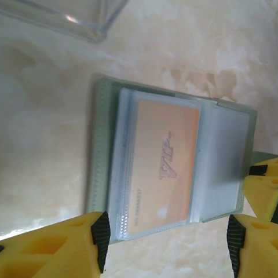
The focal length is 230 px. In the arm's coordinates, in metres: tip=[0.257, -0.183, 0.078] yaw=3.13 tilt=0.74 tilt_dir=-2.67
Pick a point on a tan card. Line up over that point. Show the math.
Tan card: pixel (166, 168)
Going straight down, the gripper lands at: (111, 188)
Gap right in the image: about 0.040 m
Gap up in the image: about 0.006 m
Image right, in the arm's axes = (cos(yaw), sin(yaw)) = (cos(3.13), sin(3.13)) = (-1.000, 0.012)
Image up, in the arm's axes = (-sin(yaw), cos(yaw)) = (-0.012, -1.000)
Move = gap right * image right + gap up * image up = 0.040 * (-1.000, 0.012) + 0.006 * (-0.012, -1.000) = (-0.040, -0.006) m
Goal = tip + move = (0.257, -0.183) + (-0.040, -0.006) = (0.217, -0.189) m
Distance to move = sqrt((-0.040)^2 + (-0.006)^2) = 0.040 m
Already lined up (within 0.02 m)? 0.040 >= 0.02, so no
